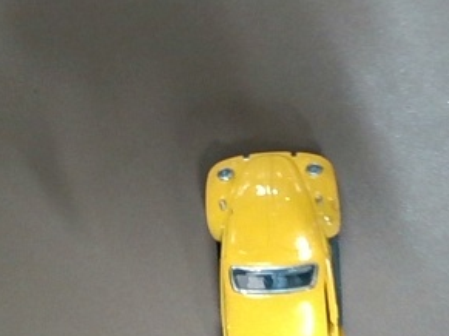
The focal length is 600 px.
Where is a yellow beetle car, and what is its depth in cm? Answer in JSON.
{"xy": [273, 211], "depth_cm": 19.0}
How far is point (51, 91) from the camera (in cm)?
21.3
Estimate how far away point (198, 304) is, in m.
0.227
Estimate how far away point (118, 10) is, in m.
0.206
